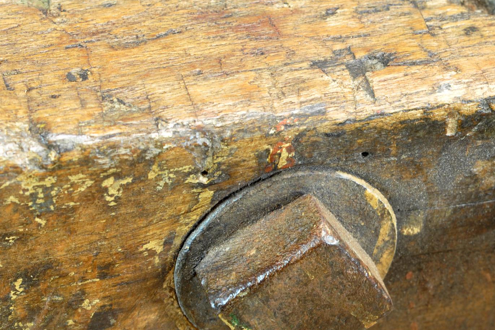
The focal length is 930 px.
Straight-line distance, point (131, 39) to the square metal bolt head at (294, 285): 2.1 inches.
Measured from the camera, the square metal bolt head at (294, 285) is 6.3 inches away.
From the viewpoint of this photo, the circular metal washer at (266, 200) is 6.6 inches away.
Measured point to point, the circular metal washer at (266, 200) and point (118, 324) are 1.5 inches apart.
